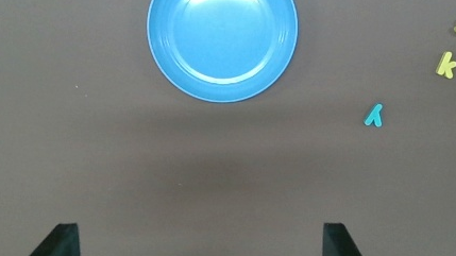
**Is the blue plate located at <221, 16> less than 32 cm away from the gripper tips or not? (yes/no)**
No.

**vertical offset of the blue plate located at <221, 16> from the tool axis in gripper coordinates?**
Up by 10.9 cm.

